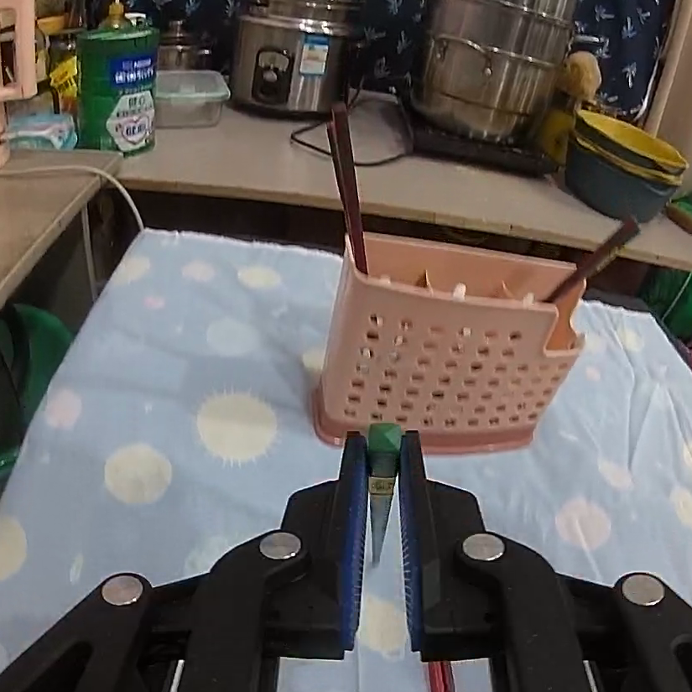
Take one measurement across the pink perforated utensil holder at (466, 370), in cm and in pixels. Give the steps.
Physical size ≈ 15.7 cm
Edge pixels: (435, 451), (466, 247)
Apparent size = √((466 - 435)² + (451 - 247)²) = 206 px
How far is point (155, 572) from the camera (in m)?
0.261
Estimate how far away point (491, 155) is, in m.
0.875
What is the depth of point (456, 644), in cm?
6.6
